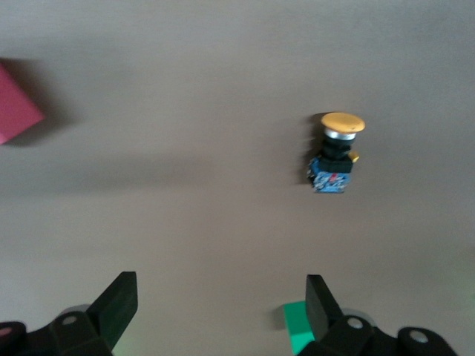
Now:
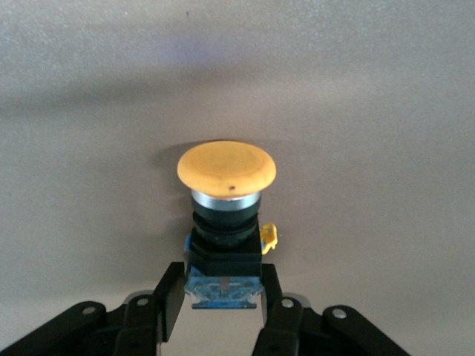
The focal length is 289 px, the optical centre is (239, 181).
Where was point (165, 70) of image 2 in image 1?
[318, 81]
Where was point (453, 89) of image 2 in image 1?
[435, 91]
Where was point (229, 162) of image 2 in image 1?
[346, 120]
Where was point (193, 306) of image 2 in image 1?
[315, 192]
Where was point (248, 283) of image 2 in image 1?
[344, 177]
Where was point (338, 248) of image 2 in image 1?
[378, 169]
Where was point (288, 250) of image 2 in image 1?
[354, 170]
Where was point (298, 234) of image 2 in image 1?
[360, 161]
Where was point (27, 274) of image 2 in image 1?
[222, 182]
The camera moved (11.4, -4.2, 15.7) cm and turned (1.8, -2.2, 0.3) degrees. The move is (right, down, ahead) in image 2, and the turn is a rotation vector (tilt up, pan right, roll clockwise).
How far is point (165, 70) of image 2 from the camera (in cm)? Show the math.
Match in image 1: (318, 81)
Lens distortion: small
With the camera's turn undone = (318, 81) rotated by (-1.8, 2.2, -0.3) degrees = (329, 90)
Disparity in x = 329 - 165 = 164 px
Pixels from centre = 329 - 239 = 90 px
Depth = (focal length × move right - pixels from centre × move ahead) / disparity = (289 × 11.4 - 90 × 15.7) / 164 = (3294.6 - 1413) / 164 = 1881.6 / 164 = 11.5 cm
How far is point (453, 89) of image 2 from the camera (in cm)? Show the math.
Match in image 1: (435, 91)
Lens distortion: small
With the camera's turn undone = (435, 91) rotated by (-1.8, 2.2, -0.3) degrees = (449, 97)
Disparity in y = 97 - 89 = 8 px, too small to triangulate
Estimated depth ≈ 12.2 cm
